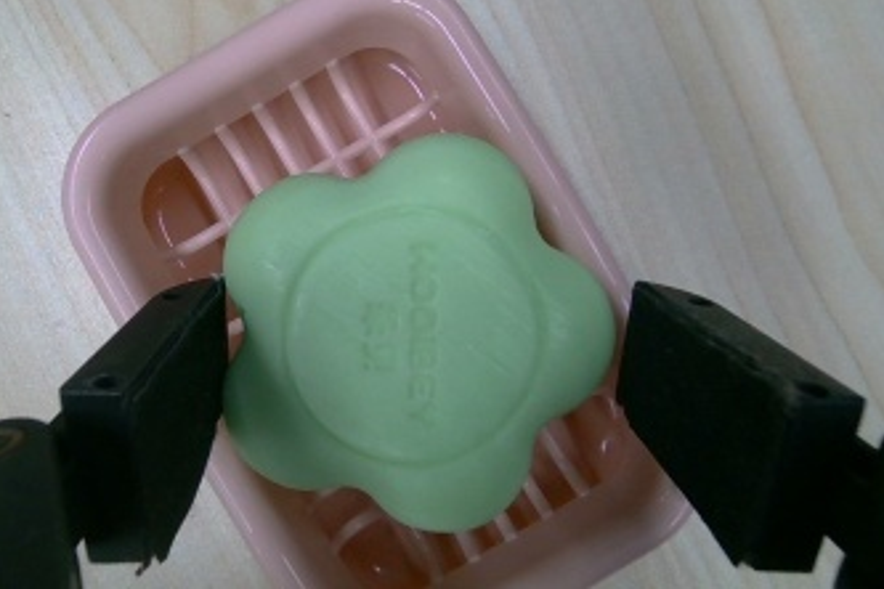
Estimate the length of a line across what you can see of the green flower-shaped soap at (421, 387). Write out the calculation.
True span ≈ 6.0 cm
Opposite edges: (417, 139), (424, 529)
Apparent span = √((424 - 417)² + (529 - 139)²) = 390 px
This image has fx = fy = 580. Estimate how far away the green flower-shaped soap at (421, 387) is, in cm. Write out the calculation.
Depth = focal length · true span / apparent span = 580 · 6.0 / 390 = 8.9 cm
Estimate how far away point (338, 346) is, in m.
0.09
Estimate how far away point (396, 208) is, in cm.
8.6
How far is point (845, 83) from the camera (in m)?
0.14
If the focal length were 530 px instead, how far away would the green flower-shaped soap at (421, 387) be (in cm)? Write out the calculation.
Depth = focal length · true span / apparent span = 530 · 6.0 / 390 = 8.2 cm
